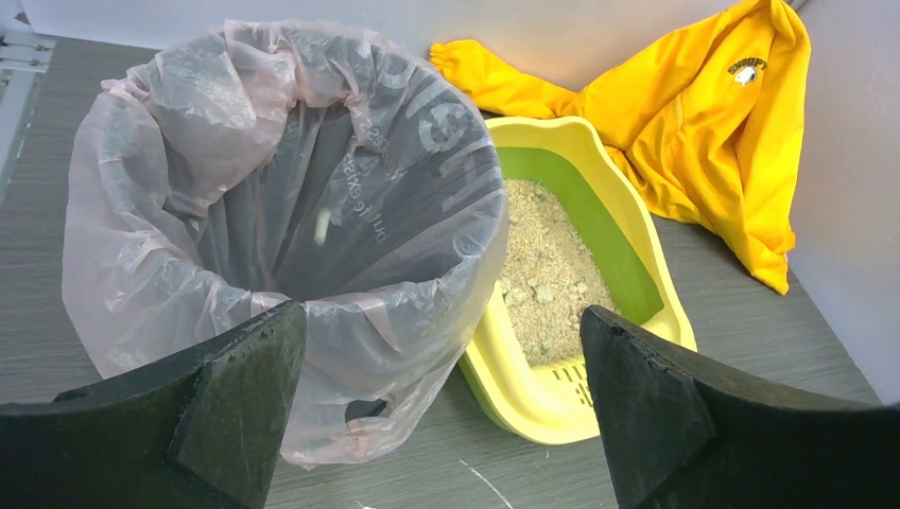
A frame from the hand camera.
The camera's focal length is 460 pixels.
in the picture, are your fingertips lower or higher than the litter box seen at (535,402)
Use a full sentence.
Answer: The fingertips are higher in the picture.
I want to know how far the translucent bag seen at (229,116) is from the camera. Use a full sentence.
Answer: Relative to the camera, the translucent bag sits at a depth of 27cm.
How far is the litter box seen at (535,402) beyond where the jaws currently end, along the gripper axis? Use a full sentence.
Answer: Along the gripper's pointing direction, the litter box lies ahead of the fingertips by 8cm.
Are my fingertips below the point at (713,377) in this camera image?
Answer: No.
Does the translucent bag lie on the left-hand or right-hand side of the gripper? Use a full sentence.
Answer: Compared with the jaws, the translucent bag is off to the left.
